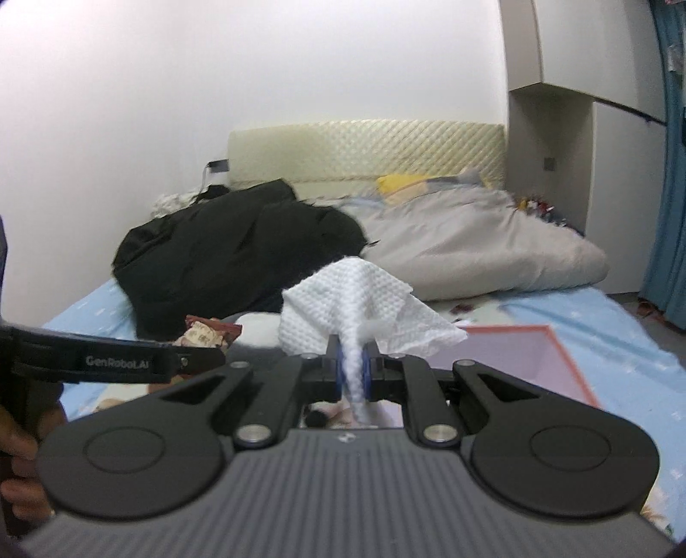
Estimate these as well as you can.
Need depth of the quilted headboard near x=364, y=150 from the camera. 188.7cm
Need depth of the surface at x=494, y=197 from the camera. 136.8cm
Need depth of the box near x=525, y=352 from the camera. 47.0cm
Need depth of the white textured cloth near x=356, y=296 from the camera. 15.1cm
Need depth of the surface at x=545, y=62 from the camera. 114.8cm
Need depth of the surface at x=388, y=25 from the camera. 163.5cm
